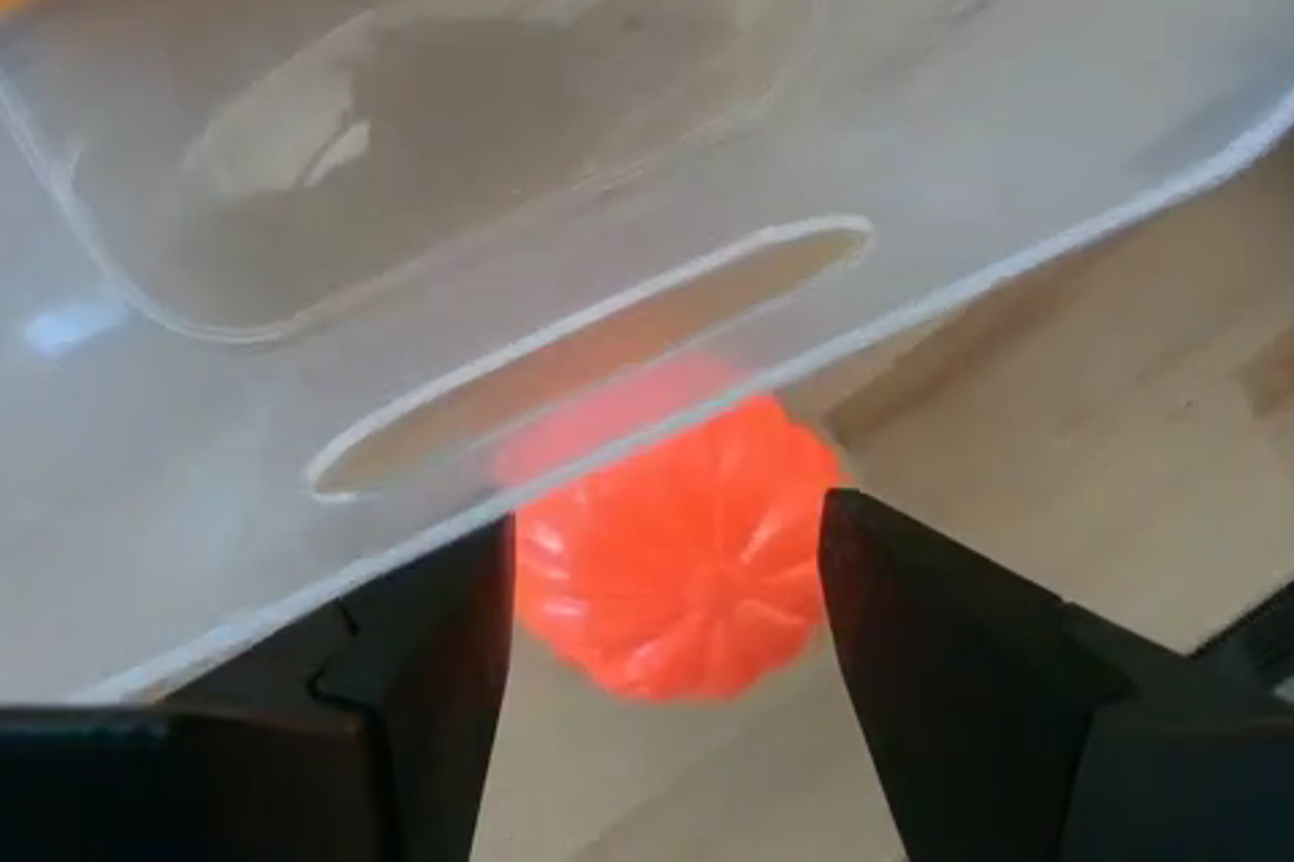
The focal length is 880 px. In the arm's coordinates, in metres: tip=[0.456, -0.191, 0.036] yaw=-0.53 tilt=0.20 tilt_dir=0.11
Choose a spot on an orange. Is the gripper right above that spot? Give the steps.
Orange: at (665, 562)
Going straight down, the gripper lands at: (670, 507)
Offset right in the picture ≈ 0.000 m
Offset up in the picture ≈ -0.007 m
Picture right, in the arm's axes = (cos(yaw), sin(yaw)) = (cos(-0.53), sin(-0.53)) = (0.863, -0.506)
Picture up, in the arm's axes = (-sin(yaw), cos(yaw)) = (0.506, 0.863)
Move = offset right · picture right + offset up · picture up = 0.000 · (0.863, -0.506) + (-0.007) · (0.506, 0.863) = (-0.004, -0.006) m
Goal = tip + move = (0.456, -0.191) + (-0.004, -0.006) = (0.452, -0.197) m
Length of the move = √((-0.004)² + (-0.006)²) = 0.007 m
Lined up (within 0.02 m)? 0.007 < 0.02, so yes
